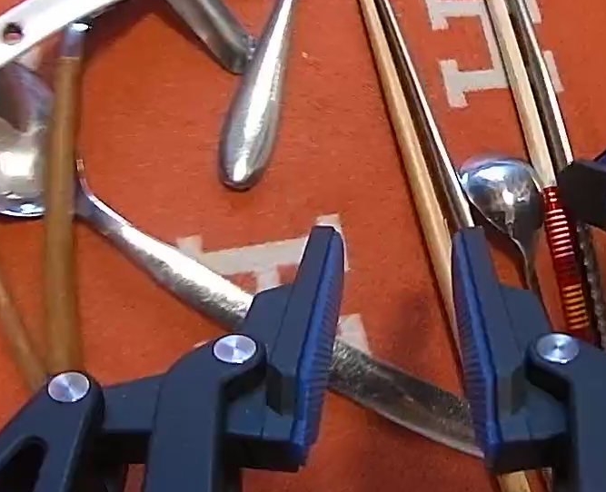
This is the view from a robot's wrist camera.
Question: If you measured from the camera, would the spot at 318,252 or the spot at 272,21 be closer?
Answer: the spot at 318,252

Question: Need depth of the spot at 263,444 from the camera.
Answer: It's about 8.0 cm away.

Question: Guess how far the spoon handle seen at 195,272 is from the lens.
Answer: That's 14.8 cm.

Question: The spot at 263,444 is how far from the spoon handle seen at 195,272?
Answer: Looks like 7.5 cm.

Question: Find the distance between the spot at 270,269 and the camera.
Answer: The camera is 15.2 cm from the spot at 270,269.

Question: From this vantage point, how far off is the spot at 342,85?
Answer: The camera is 16.2 cm from the spot at 342,85.

